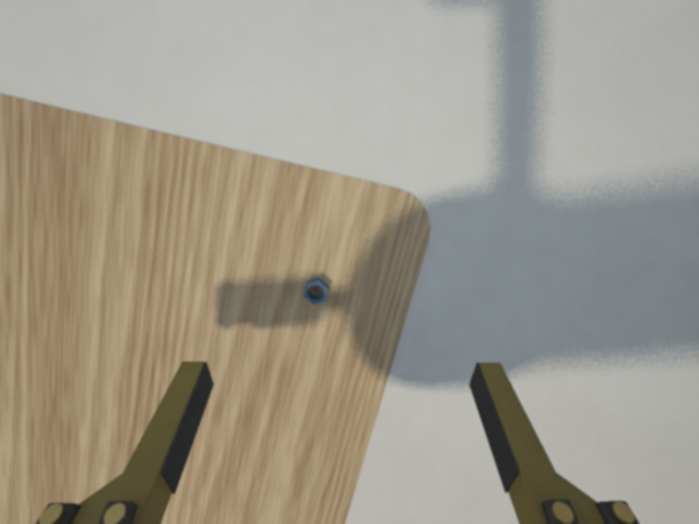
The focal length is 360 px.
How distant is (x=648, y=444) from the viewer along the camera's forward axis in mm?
183

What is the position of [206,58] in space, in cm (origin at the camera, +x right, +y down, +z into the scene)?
(-5.3, -7.5, 13.2)

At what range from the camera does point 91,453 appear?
0.575ft

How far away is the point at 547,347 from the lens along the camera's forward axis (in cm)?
16.7

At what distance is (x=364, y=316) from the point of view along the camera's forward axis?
0.160m

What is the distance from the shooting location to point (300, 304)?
0.517ft

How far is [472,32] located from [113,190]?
0.152 m

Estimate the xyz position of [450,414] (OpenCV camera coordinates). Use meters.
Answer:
(0.050, 0.075, 0.175)

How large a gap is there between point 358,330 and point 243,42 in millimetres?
124

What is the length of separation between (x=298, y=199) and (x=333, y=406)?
10.0cm

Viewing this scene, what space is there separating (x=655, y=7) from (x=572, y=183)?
67 mm

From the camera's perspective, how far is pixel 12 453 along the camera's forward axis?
17.4 cm

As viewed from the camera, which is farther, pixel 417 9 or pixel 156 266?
pixel 156 266

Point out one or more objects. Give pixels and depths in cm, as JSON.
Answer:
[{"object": "nut", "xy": [312, 297], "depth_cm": 15.4}]

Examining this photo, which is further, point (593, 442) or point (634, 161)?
point (593, 442)

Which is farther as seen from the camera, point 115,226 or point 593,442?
point 593,442

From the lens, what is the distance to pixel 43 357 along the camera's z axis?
16.1cm

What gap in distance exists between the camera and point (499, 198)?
5.83 inches
